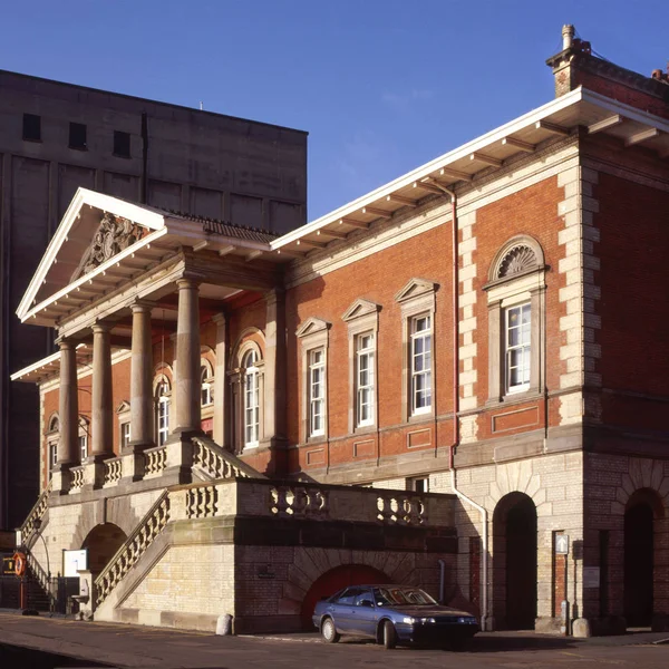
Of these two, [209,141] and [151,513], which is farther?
[209,141]

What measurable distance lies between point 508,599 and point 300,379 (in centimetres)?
979

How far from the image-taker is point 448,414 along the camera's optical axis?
31812 millimetres

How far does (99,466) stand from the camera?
4144cm

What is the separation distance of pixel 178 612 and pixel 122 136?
41.1 meters

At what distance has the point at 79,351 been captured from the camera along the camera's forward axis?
52594mm

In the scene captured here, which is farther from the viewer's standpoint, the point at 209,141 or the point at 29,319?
the point at 209,141

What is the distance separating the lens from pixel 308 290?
1497 inches

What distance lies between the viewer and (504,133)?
95.8ft

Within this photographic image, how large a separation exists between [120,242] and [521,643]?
19744 millimetres

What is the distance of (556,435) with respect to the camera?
2831cm

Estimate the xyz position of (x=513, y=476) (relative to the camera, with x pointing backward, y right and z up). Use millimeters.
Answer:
(-29516, 4003, -3180)

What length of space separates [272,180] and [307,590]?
143 feet

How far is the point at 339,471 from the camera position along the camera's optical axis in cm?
3553

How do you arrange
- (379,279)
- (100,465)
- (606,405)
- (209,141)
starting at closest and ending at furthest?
(606,405)
(379,279)
(100,465)
(209,141)

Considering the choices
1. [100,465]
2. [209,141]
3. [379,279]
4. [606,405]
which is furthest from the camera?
[209,141]

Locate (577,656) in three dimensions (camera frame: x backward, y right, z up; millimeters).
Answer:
(-22766, 4184, -5549)

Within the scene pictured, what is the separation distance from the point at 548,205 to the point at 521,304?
93.4 inches

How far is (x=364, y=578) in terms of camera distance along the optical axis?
3023 centimetres

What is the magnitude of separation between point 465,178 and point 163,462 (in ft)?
39.8

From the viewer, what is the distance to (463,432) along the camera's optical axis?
31328 millimetres

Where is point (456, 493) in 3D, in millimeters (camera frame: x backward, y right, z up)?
(-31234, 2890, -3761)

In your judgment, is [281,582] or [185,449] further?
[185,449]
